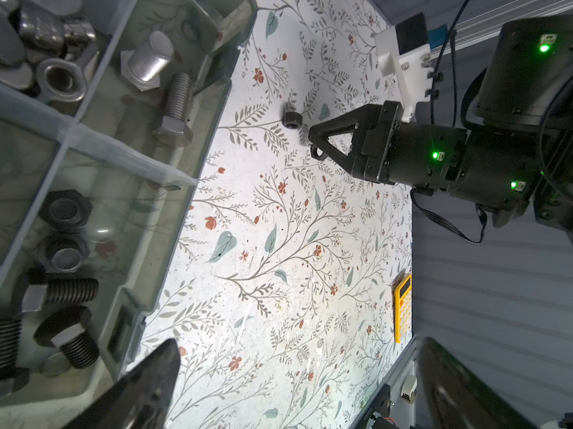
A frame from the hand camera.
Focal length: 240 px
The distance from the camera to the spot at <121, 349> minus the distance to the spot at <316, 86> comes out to -0.18 metres.
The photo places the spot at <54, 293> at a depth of 0.14 metres.
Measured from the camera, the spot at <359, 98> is 0.41 metres away.
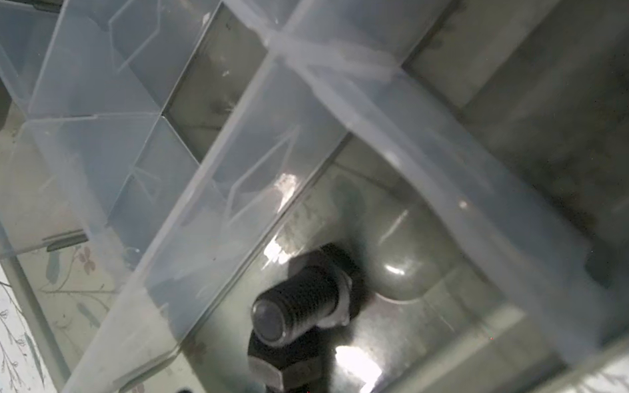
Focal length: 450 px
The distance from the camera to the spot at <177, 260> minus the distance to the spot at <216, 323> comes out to -0.06 metres.
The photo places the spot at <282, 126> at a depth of 0.10 metres.
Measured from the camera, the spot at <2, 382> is 0.30 metres away.
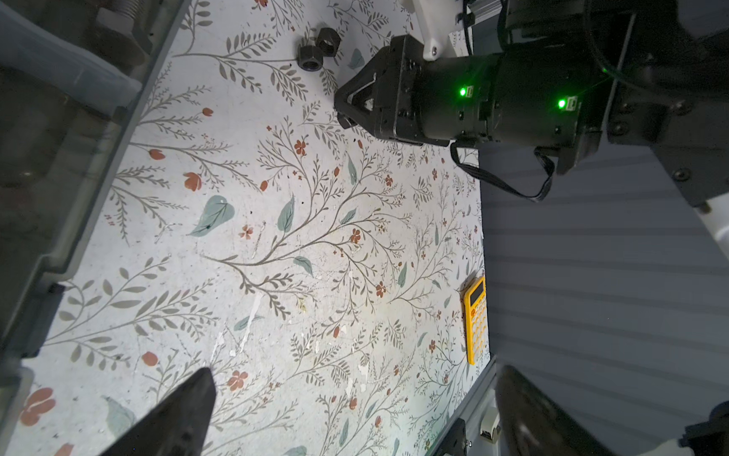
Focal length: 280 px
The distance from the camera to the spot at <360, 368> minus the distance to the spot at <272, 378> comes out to 0.08 metres.
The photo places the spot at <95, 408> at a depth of 0.15 metres.
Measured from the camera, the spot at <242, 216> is 0.21 metres away.
